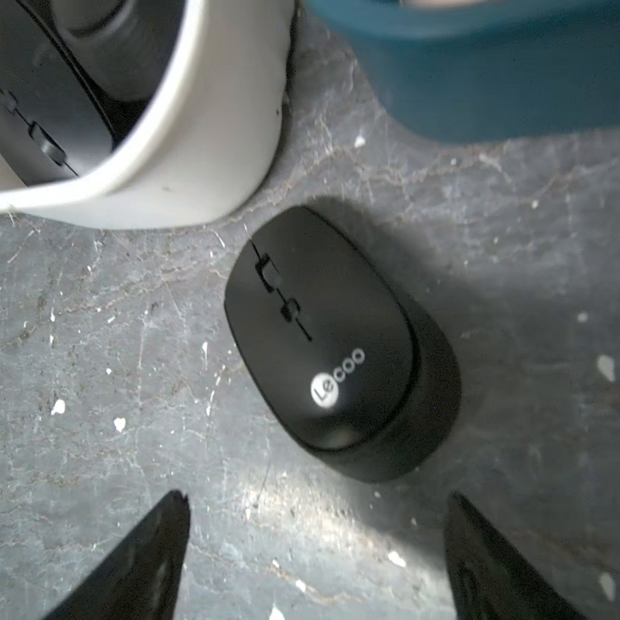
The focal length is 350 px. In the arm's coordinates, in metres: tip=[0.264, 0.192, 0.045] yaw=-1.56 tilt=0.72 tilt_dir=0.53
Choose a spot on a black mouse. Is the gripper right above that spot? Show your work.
Black mouse: at (345, 352)
Where the gripper would land: (360, 472)
Error right in the image ≈ 0.005 m (measured in the arm's xy plane; from this camera angle, the point appears left of the landing spot)
Error up in the image ≈ 0.040 m
Image right, in the arm's axes = (cos(yaw), sin(yaw)) = (cos(-1.56), sin(-1.56)) = (0.011, -1.000)
Image up, in the arm's axes = (-sin(yaw), cos(yaw)) = (1.000, 0.011)
Move = error right × image right + error up × image up = 0.005 × (0.011, -1.000) + 0.040 × (1.000, 0.011) = (0.040, -0.005) m
New position = tip + move = (0.264, 0.192) + (0.040, -0.005) = (0.304, 0.187) m
Distance to move = √(0.040² + (-0.005)²) = 0.040 m
Lined up (within 0.02 m)? 0.040 ≥ 0.02, so no
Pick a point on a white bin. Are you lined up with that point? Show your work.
White bin: at (190, 162)
Where the gripper would land: (360, 472)
Error right in the image ≈ -0.041 m
Error up in the image ≈ 0.096 m
Image right, in the arm's axes = (cos(yaw), sin(yaw)) = (cos(-1.56), sin(-1.56)) = (0.011, -1.000)
Image up, in the arm's axes = (-sin(yaw), cos(yaw)) = (1.000, 0.011)
Move = error right × image right + error up × image up = -0.041 × (0.011, -1.000) + 0.096 × (1.000, 0.011) = (0.096, 0.042) m
New position = tip + move = (0.264, 0.192) + (0.096, 0.042) = (0.360, 0.234) m
Distance to move = √(0.096² + 0.042²) = 0.105 m
Lined up (within 0.02 m)? 0.105 ≥ 0.02, so no
